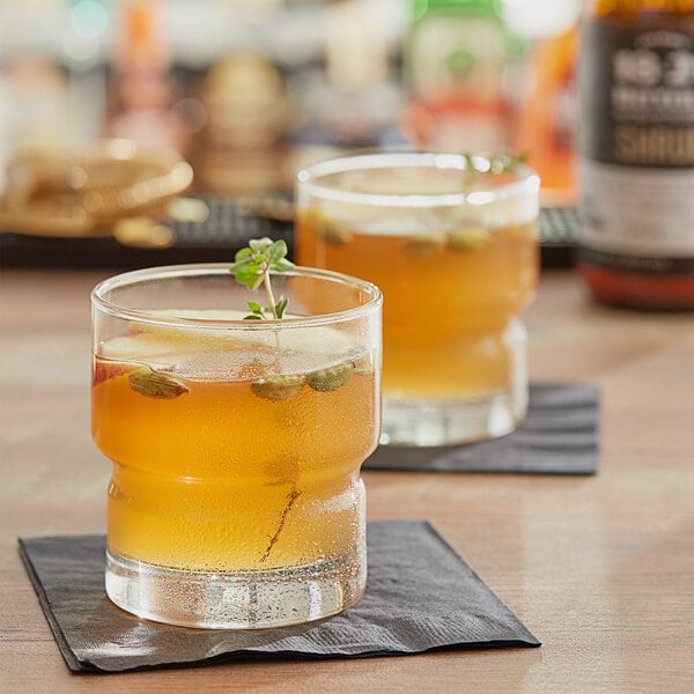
In the real scene, the surface at <181, 514> and the green herb sprig at <259, 274> are separated by 78 millimeters, point to point.
The depth of the green herb sprig at <259, 274> is 729 millimeters.
The direct distance between the cardamom pod at <156, 384> and the glass rim at <229, 323> works out to 27 millimeters.
From the lens, the black cocktail napkin at <371, 627> is about 705 millimeters away.
The straight-line distance between the black cocktail napkin at <371, 627> and the surface at <374, 390> is 69 millimeters.
From where the picture was taken, the cardamom pod at <156, 384> is about 695 millimeters away.
